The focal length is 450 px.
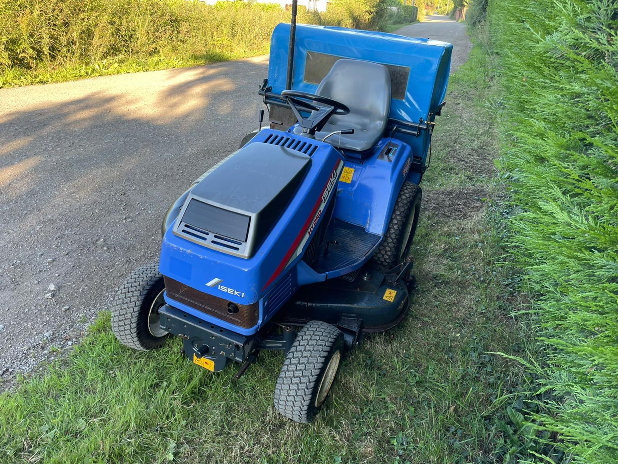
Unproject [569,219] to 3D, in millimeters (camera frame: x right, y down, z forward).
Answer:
(1231, -58, 2111)

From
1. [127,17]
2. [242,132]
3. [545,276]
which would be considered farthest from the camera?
[127,17]

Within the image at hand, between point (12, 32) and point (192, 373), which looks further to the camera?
point (12, 32)

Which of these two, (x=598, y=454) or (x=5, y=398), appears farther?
(x=5, y=398)

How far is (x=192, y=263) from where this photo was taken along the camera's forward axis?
2.21 m

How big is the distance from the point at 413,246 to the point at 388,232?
3.36ft

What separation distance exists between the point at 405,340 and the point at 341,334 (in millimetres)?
777

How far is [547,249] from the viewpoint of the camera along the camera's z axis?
7.47 feet

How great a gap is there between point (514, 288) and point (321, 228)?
6.14ft

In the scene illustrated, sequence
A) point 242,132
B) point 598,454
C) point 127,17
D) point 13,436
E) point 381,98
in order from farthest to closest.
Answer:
point 127,17
point 242,132
point 381,98
point 13,436
point 598,454

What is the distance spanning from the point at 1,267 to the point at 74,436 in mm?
1876

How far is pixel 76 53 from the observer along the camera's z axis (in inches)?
341

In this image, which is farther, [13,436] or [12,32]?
[12,32]

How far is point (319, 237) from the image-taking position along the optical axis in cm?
284

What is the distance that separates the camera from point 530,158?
3.20 metres

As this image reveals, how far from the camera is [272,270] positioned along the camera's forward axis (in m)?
2.26

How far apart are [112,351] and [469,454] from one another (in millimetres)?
2155

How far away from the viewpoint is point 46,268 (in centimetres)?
355

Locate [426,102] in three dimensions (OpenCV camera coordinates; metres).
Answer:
(0.97, -1.06, 3.67)

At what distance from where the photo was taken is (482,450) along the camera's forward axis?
7.80 feet

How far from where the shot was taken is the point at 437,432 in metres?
2.46

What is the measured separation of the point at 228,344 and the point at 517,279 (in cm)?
258

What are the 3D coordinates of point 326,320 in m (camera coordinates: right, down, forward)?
(0.11, 0.55, 2.78)
